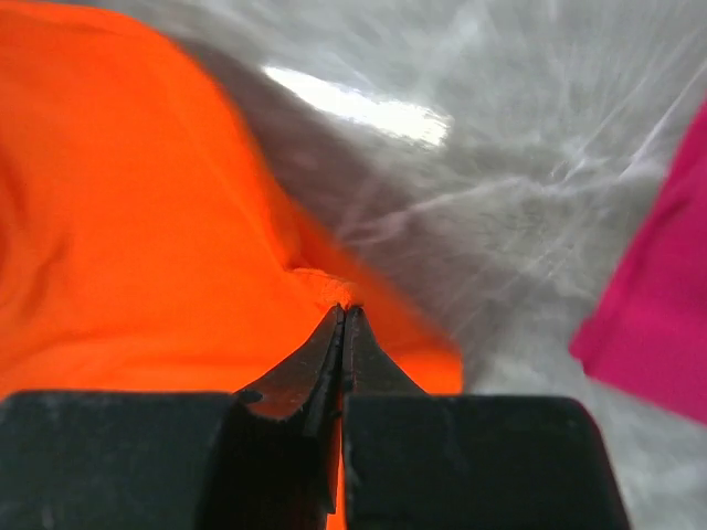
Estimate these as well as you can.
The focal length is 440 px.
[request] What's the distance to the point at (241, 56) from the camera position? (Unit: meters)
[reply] roughly 0.295 meters
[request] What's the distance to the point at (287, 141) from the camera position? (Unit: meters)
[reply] roughly 0.294 meters
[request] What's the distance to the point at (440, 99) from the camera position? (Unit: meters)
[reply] roughly 0.251 meters
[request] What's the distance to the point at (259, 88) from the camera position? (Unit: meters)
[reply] roughly 0.295 meters
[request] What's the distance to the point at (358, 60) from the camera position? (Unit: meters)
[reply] roughly 0.264 meters
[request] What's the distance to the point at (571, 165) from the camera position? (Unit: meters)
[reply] roughly 0.232 meters
